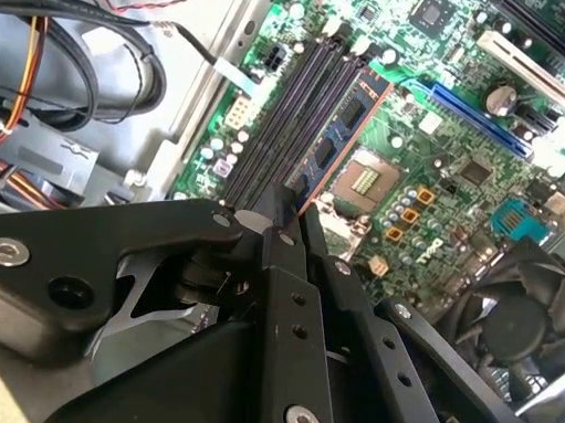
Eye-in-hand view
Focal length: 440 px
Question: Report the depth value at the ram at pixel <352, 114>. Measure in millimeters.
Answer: Roughly 147 millimeters.

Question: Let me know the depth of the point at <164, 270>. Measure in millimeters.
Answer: Roughly 105 millimeters.

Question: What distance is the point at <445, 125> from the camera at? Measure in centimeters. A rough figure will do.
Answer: Roughly 31 centimeters.

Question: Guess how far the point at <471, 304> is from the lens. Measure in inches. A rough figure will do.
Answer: Roughly 12 inches.

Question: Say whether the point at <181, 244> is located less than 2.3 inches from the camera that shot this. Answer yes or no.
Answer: No.

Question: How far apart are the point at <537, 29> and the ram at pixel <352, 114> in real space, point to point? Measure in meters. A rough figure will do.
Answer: Roughly 0.20 meters.

